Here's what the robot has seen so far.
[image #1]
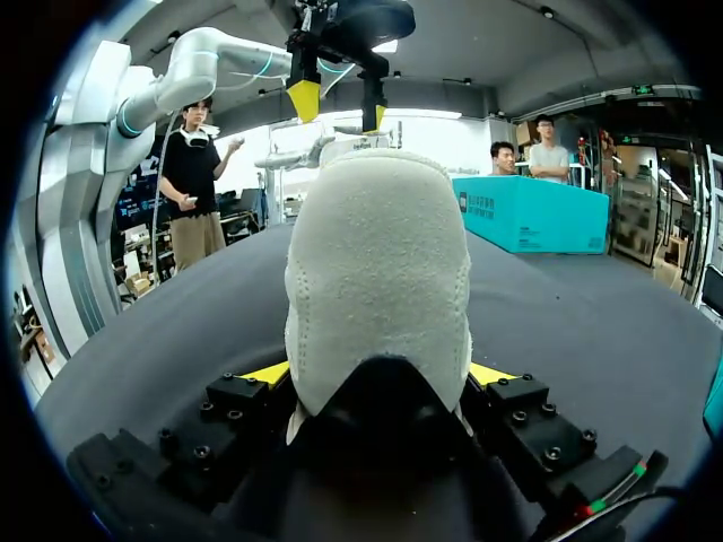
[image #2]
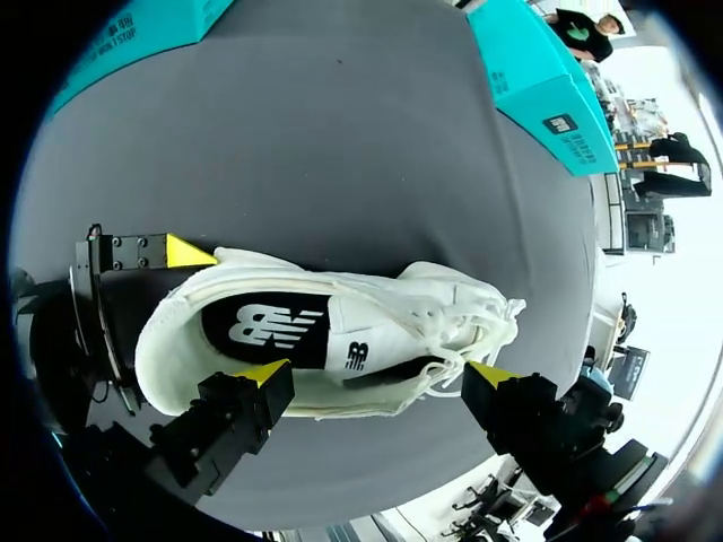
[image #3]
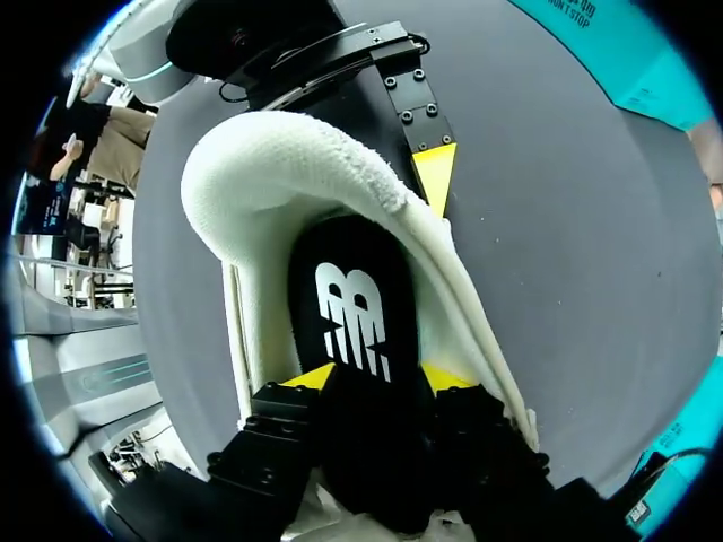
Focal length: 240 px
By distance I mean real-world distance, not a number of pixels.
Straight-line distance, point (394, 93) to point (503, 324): 13.7 cm.
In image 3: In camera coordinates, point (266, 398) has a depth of 7.0 cm.
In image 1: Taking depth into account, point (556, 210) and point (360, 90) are 507.5 cm apart.
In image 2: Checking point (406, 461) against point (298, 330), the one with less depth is point (298, 330).
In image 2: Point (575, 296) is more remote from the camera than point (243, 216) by 29.1 cm.
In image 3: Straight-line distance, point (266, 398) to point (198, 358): 17.9 cm.
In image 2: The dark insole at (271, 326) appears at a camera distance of 13.5 cm.
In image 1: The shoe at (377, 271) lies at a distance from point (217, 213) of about 174.4 cm.
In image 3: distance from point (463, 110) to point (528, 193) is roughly 7.4 cm
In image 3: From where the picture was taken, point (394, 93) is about 8.4 cm away.
